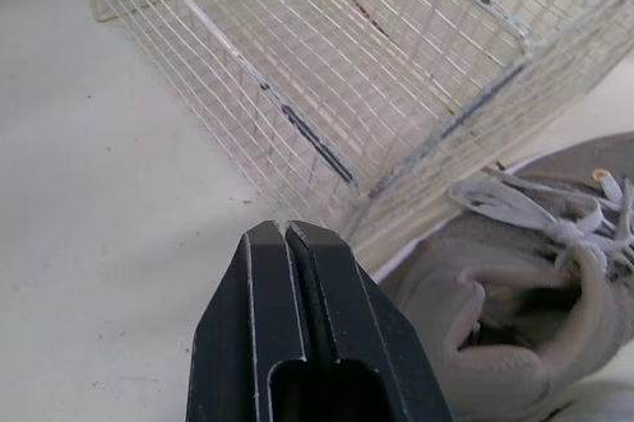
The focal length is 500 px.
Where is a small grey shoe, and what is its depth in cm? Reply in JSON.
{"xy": [572, 240], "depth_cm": 19.9}
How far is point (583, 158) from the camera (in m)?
0.23
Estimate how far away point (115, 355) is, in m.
0.21
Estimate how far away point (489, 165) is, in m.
0.25
